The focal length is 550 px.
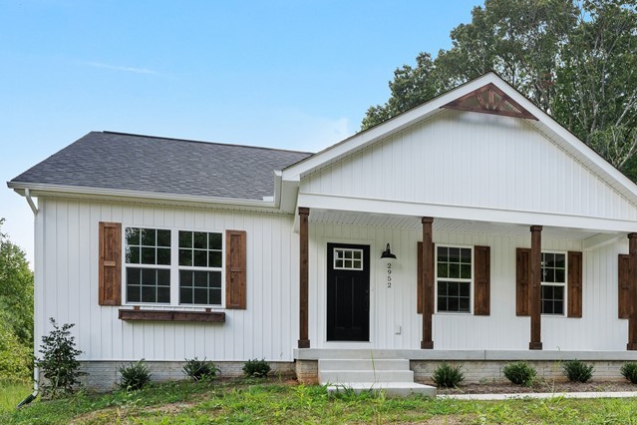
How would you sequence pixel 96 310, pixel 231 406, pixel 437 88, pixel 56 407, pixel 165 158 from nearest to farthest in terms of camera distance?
pixel 231 406
pixel 56 407
pixel 96 310
pixel 165 158
pixel 437 88

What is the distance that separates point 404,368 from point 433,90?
1924 centimetres

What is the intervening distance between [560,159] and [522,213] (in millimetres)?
1459

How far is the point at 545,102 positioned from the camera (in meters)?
24.7

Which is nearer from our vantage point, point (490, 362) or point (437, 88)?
point (490, 362)

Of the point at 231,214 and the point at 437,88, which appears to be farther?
the point at 437,88

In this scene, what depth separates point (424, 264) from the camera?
9488 mm

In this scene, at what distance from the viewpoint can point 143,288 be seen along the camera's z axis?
33.4 ft

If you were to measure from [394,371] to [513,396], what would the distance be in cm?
224

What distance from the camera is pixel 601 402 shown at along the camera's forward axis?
5.95m

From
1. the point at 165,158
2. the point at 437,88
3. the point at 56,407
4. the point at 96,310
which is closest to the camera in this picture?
the point at 56,407

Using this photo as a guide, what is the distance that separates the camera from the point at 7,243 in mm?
34546

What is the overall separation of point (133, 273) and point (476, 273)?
650cm

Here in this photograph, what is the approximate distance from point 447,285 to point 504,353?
2184 mm

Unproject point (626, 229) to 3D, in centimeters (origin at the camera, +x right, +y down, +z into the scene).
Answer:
(615, 32, 1025)

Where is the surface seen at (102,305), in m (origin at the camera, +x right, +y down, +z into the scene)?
(-3.66, 1.64, 9.93)

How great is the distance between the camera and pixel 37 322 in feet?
31.6

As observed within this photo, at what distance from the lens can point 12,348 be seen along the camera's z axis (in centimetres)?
1935

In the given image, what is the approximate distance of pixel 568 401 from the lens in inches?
242

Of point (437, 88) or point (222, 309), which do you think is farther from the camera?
point (437, 88)

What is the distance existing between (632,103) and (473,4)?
27.9ft

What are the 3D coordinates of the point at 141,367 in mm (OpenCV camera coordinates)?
(-2957, 2644, 9566)

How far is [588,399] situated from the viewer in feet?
20.8
